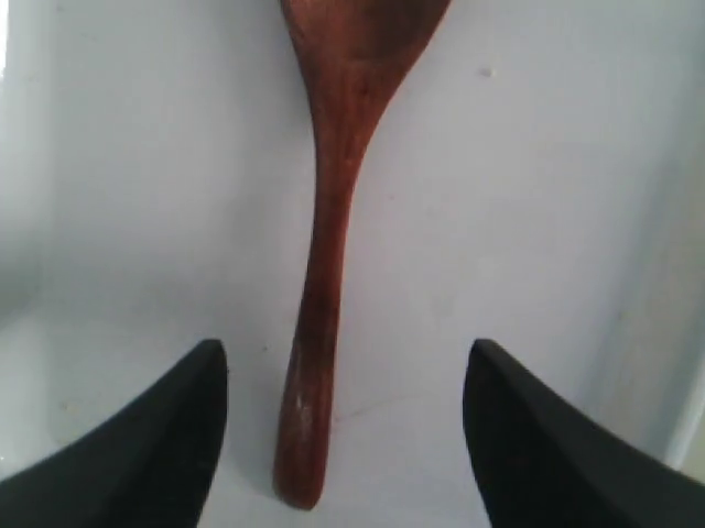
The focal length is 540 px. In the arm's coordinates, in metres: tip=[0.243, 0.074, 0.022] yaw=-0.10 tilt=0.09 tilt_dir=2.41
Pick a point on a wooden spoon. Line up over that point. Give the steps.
Wooden spoon: pixel (331, 253)
Spot straight below the gripper: (355, 320)
Offset right in the picture ≈ -0.006 m
Offset up in the picture ≈ 0.023 m
Picture right, in the arm's axes = (cos(yaw), sin(yaw)) = (cos(-0.10), sin(-0.10)) = (0.995, -0.100)
Picture up, in the arm's axes = (-sin(yaw), cos(yaw)) = (0.100, 0.995)
Move = offset right · picture right + offset up · picture up = -0.006 · (0.995, -0.100) + 0.023 · (0.100, 0.995) = (-0.004, 0.023) m
New position = tip + move = (0.243, 0.074) + (-0.004, 0.023) = (0.239, 0.097) m
Distance to move = √((-0.004)² + 0.023²) = 0.023 m
Lined up already (within 0.02 m)? 0.023 ≥ 0.02, so no
